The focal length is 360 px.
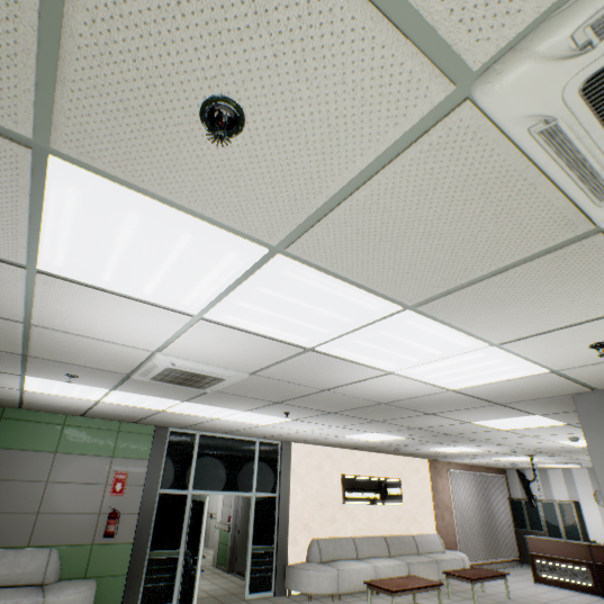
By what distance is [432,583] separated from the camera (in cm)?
750

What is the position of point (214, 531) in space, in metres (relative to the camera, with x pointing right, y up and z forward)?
(-3.40, -8.85, 13.34)

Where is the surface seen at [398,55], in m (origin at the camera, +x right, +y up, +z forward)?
(0.25, 0.65, 0.99)

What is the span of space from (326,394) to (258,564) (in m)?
6.03

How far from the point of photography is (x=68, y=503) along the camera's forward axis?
20.3 feet

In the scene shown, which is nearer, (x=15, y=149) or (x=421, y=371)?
(x=15, y=149)

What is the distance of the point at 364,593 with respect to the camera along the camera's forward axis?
27.7ft

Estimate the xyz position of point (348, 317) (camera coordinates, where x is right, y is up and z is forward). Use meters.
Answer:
(0.30, -0.11, 2.45)

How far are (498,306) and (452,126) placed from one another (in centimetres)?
142

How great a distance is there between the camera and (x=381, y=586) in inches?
275

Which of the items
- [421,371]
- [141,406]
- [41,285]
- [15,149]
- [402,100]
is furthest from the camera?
[141,406]

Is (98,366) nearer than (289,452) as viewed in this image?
Yes

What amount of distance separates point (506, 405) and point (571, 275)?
3.38 meters

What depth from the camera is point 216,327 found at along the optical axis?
105 inches

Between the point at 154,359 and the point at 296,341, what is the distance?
1.42m

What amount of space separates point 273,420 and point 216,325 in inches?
164

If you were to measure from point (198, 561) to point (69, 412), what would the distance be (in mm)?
3651

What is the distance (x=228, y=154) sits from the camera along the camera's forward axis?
127 centimetres

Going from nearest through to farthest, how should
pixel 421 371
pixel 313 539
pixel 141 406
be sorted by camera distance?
pixel 421 371 → pixel 141 406 → pixel 313 539

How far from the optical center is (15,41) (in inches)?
37.5

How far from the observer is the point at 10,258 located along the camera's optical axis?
1.87 meters

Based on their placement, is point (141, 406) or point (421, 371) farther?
point (141, 406)

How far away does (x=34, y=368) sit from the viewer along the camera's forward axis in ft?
12.5
